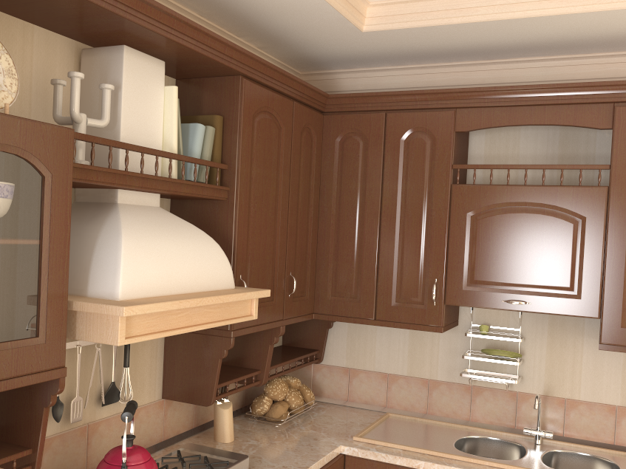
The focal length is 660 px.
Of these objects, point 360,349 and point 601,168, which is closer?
point 601,168

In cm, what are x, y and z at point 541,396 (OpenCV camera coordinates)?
(96, 68, 272)

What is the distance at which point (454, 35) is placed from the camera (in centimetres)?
263

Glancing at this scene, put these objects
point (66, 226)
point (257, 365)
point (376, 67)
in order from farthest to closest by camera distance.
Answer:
point (376, 67)
point (257, 365)
point (66, 226)

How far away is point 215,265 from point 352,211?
957mm

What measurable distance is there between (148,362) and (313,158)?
1.14 metres

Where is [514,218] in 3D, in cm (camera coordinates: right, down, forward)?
(81, -6, 265)

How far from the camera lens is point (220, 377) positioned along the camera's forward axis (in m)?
2.59

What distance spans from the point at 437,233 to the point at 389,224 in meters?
0.21

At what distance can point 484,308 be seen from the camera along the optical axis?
106 inches

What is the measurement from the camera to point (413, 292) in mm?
2821

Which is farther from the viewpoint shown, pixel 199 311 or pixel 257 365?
pixel 257 365

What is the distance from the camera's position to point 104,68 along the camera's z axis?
201cm

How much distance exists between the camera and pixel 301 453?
250 cm

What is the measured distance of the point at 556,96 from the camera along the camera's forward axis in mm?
2581

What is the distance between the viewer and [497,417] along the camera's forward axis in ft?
9.66

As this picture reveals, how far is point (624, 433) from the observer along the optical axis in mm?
2727

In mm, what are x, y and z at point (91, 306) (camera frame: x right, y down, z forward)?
(-560, 183, 1651)

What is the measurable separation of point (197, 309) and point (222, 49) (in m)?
0.88

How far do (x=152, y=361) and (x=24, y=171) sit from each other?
43.6 inches

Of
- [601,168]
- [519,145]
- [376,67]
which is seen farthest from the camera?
[376,67]

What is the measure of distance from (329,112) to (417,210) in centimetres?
62

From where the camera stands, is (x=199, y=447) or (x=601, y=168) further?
(x=601, y=168)
